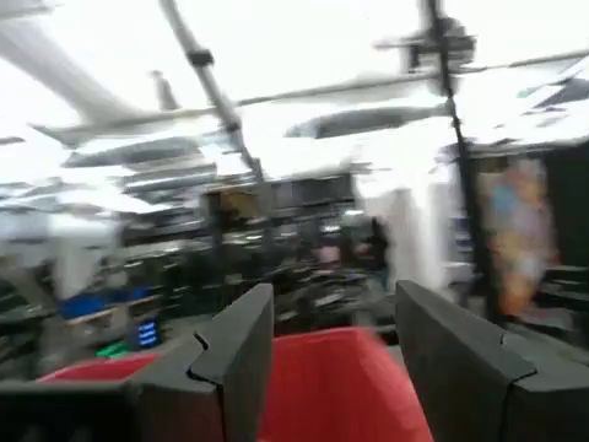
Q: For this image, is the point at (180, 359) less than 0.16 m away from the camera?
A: yes
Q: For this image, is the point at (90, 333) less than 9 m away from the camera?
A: yes
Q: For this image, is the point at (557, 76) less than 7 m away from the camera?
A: yes
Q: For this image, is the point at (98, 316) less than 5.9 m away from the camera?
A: yes
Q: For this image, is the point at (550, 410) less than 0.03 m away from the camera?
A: no
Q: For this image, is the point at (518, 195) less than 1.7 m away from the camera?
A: no
